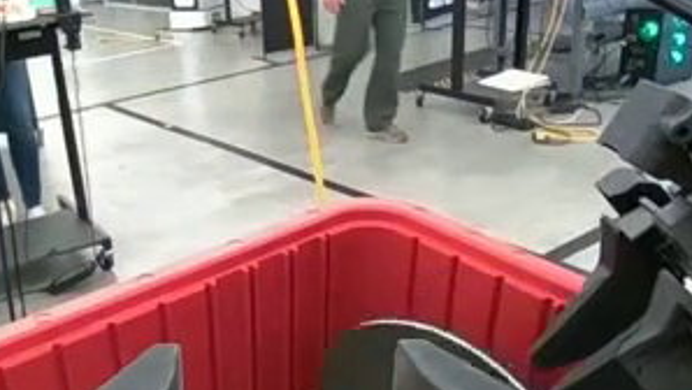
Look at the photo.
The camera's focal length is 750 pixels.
**Checking: how far is the surface at x=94, y=228 from my camera right now? Round it. Answer in a sentence.**
The z-distance from the camera to the surface at x=94, y=228 is 2.8 metres.

**which is deeper the surface at x=182, y=240 or the surface at x=628, y=33
Answer in a sentence.**
From the camera's viewpoint, the farther of the surface at x=182, y=240 and the surface at x=628, y=33 is the surface at x=628, y=33.

**How far are the surface at x=94, y=228 and the surface at x=221, y=8 from each other? Round it. Answer in a sentence.**
Between the surface at x=94, y=228 and the surface at x=221, y=8, the distance is 3.7 metres.

**Which is nearest the camera out of the surface at x=56, y=263 and the surface at x=447, y=265? Answer in a sentence.**
Comparing how far the surface at x=56, y=263 and the surface at x=447, y=265 are from the camera, the nearer is the surface at x=447, y=265.

**distance camera the surface at x=221, y=8
Round it. Answer in a sentence.**
Along the camera's viewing axis, the surface at x=221, y=8 is 6.1 metres out.

**Looking at this photo, what's the depth of the surface at x=268, y=349? Round it. Tell me briefly.**
The surface at x=268, y=349 sits 0.5 metres from the camera.

